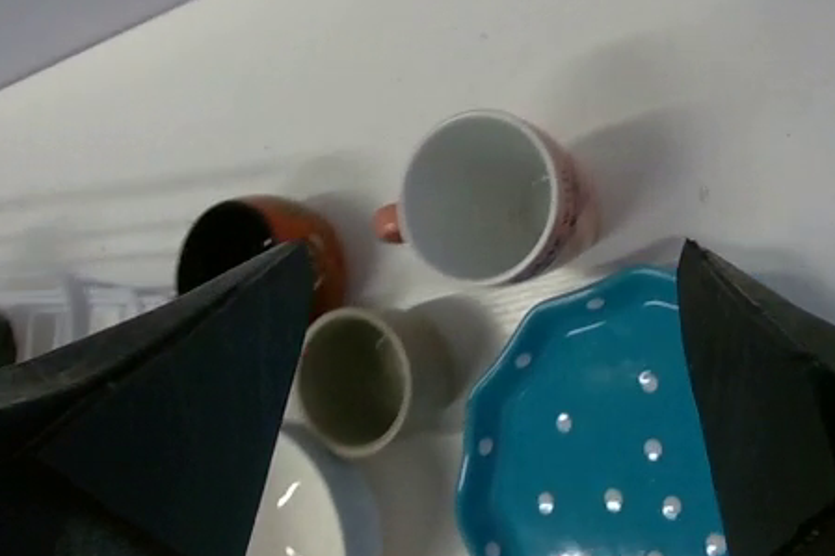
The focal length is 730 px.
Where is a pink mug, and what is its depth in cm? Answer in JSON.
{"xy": [495, 207], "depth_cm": 33.3}
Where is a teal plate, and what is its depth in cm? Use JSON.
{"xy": [586, 503], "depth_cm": 32.7}
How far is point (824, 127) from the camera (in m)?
0.316
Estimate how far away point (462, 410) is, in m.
0.367
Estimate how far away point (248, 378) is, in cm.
11.5
